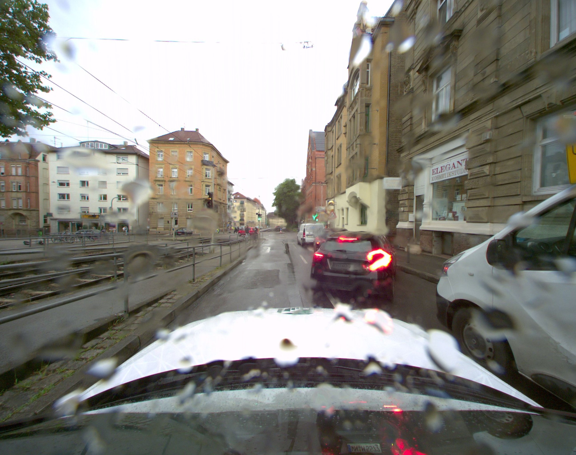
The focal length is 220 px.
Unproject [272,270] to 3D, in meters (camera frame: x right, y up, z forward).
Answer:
(-0.67, -1.52, 7.49)

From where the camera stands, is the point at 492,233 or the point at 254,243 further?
the point at 254,243

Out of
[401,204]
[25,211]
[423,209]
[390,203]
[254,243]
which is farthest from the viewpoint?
[25,211]

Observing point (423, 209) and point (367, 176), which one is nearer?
point (423, 209)

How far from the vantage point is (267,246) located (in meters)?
17.4

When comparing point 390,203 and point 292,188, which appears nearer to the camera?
point 390,203

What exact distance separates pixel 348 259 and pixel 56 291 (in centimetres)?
695

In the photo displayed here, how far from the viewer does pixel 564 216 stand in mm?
1514

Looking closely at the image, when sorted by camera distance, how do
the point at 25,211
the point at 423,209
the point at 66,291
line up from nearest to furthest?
the point at 66,291 < the point at 423,209 < the point at 25,211

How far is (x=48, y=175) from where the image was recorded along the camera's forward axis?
47.7 meters

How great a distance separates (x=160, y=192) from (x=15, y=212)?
29.1m

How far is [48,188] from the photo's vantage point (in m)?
47.8

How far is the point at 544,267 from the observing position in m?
1.64

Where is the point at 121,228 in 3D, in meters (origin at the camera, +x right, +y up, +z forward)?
(-37.59, -0.48, 47.34)

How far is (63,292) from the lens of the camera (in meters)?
5.35

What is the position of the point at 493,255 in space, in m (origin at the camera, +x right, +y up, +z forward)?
(1.82, -0.26, 1.95)

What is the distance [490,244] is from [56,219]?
67547 millimetres

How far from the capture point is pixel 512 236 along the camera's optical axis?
1.85 m

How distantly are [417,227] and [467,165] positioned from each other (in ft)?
14.0

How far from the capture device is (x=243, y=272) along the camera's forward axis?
7.32 meters

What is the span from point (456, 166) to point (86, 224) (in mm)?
62698

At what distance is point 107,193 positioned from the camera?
150 feet

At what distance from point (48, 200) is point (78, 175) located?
1048 centimetres
